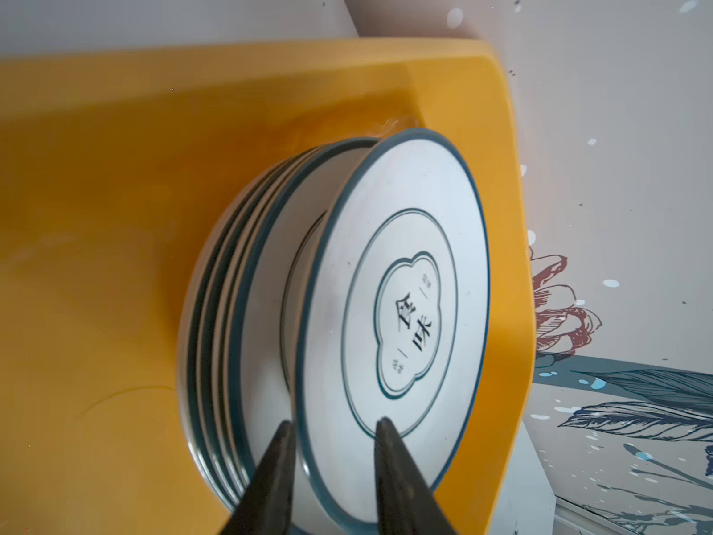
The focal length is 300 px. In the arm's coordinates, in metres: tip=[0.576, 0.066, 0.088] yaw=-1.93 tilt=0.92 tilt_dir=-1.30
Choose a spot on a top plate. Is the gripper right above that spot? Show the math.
Top plate: pixel (394, 313)
Going straight down, the gripper lands at: (315, 425)
Gap right in the picture: about 0.057 m
Gap up in the picture: about 0.029 m
Picture right, in the arm's axes = (cos(yaw), sin(yaw)) = (cos(-1.93), sin(-1.93)) = (-0.352, -0.936)
Picture up, in the arm's axes = (-sin(yaw), cos(yaw)) = (0.936, -0.352)
Move = gap right * picture right + gap up * picture up = 0.057 * (-0.352, -0.936) + 0.029 * (0.936, -0.352) = (0.007, -0.064) m
New position = tip + move = (0.576, 0.066) + (0.007, -0.064) = (0.583, 0.002) m
Length of the move = sqrt(0.007^2 + (-0.064)^2) = 0.064 m
Lined up (within 0.02 m)? 0.064 >= 0.02, so no
